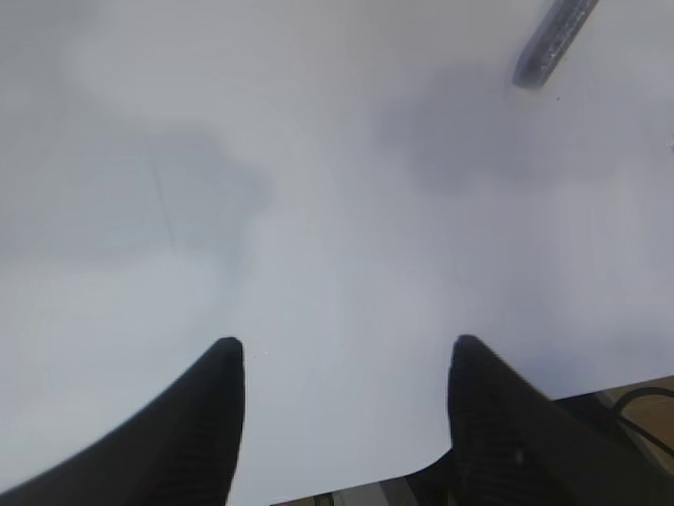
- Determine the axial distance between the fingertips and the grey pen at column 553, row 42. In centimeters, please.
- Around 19.3 cm.
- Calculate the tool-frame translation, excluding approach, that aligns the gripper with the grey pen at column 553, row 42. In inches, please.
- 4.3 in right, 2.7 in up.
